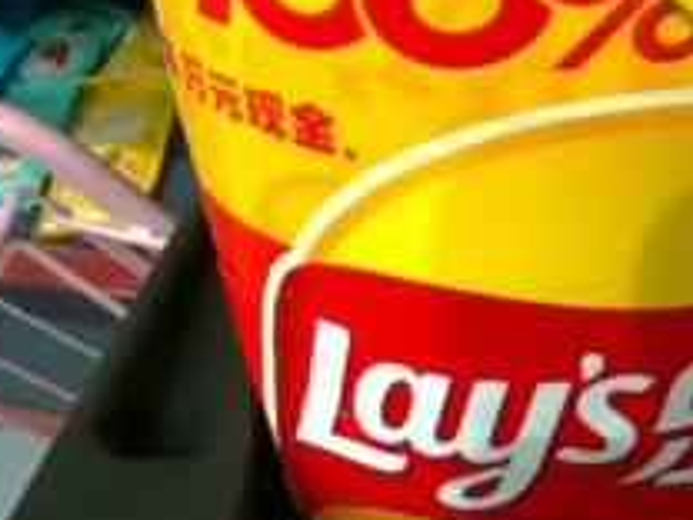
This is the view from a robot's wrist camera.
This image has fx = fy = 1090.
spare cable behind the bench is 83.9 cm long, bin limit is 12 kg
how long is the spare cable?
The spare cable is 83.9 cm long.
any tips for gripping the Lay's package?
Use a light, even grip so the package and any chips inside don't get crushed.
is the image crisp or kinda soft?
It's fairly soft and blurry, with little fine detail.
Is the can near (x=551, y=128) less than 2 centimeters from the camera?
Nope.
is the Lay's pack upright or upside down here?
It's roughly upright, with the lettering the right way up and a slight tilt.
